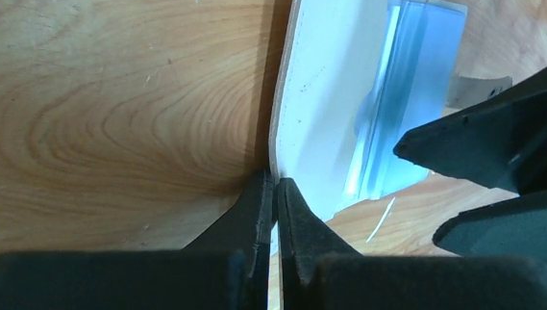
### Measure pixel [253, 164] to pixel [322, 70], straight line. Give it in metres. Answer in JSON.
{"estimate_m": 0.041}

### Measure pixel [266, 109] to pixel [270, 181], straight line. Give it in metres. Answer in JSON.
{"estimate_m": 0.025}

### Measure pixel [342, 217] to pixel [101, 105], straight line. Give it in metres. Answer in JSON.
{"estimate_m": 0.147}

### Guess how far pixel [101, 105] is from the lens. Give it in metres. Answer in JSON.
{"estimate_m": 0.098}

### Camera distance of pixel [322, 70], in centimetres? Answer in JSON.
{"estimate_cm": 14.4}

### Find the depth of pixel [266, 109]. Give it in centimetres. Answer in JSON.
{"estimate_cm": 14.2}

